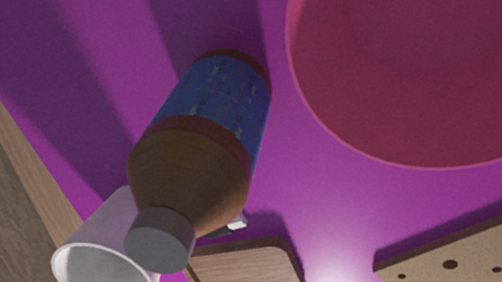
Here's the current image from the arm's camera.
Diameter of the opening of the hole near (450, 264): 1.2 cm
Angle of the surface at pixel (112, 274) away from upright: 9 degrees
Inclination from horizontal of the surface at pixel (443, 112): 63 degrees
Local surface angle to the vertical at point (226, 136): 0 degrees
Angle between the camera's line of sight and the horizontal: 56 degrees
